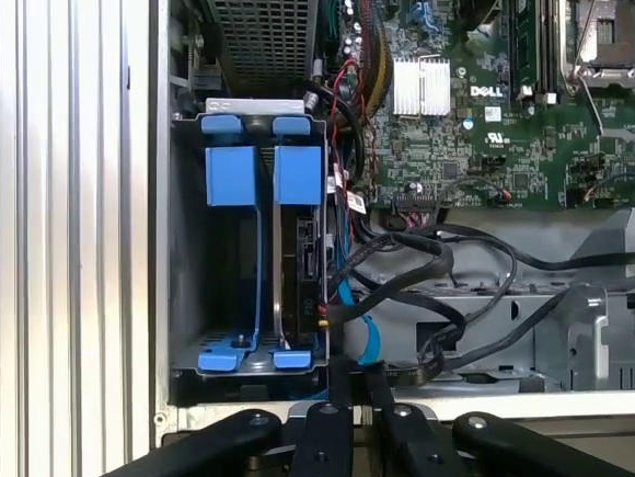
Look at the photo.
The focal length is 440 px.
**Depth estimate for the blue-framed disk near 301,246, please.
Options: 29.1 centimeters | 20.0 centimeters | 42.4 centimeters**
20.0 centimeters

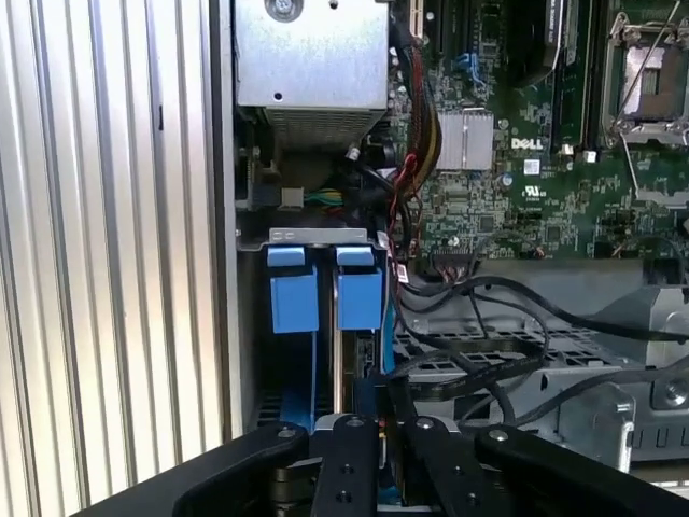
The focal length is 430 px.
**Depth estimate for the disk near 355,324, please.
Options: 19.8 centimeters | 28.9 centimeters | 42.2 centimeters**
19.8 centimeters

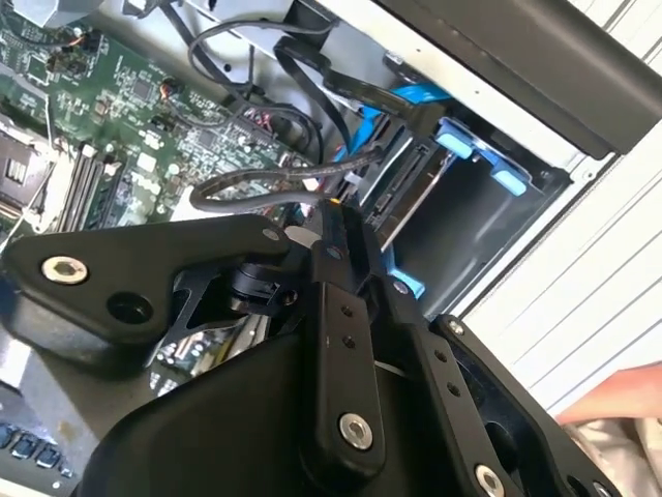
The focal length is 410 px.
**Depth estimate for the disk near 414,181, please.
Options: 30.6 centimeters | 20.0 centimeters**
20.0 centimeters

